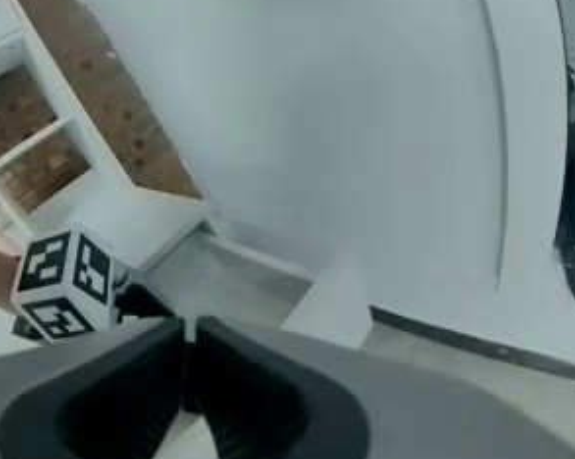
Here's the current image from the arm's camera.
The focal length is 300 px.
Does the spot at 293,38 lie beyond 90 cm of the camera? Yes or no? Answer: No
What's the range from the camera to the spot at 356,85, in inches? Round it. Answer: Maybe 21 in.
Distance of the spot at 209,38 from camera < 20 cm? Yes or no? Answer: No
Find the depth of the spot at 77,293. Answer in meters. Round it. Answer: Close to 0.19 m.
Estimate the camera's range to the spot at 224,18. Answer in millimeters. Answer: Looks like 540 mm.
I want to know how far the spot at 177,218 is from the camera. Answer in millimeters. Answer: Depth: 509 mm.
